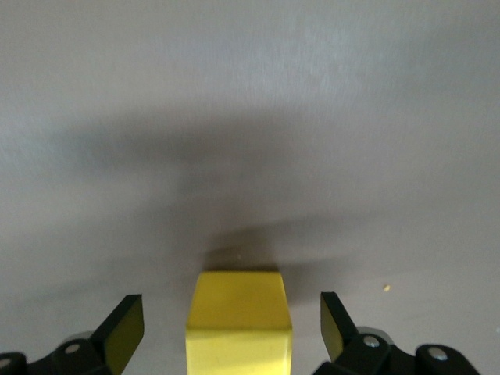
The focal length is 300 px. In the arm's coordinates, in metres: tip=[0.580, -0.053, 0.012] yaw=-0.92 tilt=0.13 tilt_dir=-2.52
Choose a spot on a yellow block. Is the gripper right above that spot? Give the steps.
Yellow block: pixel (238, 322)
Spot straight below the gripper: (231, 298)
Gap right in the picture ~ 0.004 m
Gap up in the picture ~ 0.002 m
Picture right, in the arm's axes = (cos(yaw), sin(yaw)) = (cos(-0.92), sin(-0.92)) = (0.606, -0.796)
Picture up, in the arm's axes = (-sin(yaw), cos(yaw)) = (0.796, 0.606)
Move = gap right * picture right + gap up * picture up = 0.004 * (0.606, -0.796) + 0.002 * (0.796, 0.606) = (0.004, -0.002) m
New position = tip + move = (0.580, -0.053) + (0.004, -0.002) = (0.584, -0.055) m
Length of the move = sqrt(0.004**2 + (-0.002)**2) = 0.004 m
Lined up (within 0.02 m)? 0.004 < 0.02, so yes
